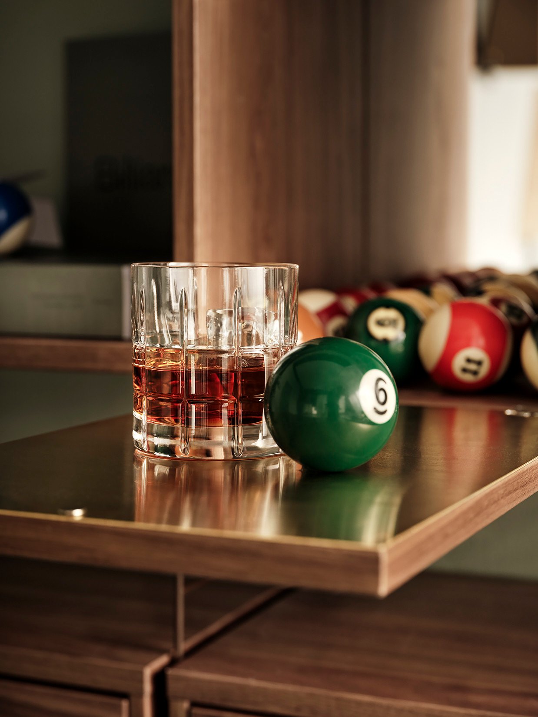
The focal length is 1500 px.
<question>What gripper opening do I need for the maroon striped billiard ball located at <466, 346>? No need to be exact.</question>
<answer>Approx. 6 cm.</answer>
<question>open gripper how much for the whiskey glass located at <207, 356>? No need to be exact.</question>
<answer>Approx. 6 cm.</answer>
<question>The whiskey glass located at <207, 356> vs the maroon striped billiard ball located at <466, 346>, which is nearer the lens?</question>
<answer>The whiskey glass.</answer>
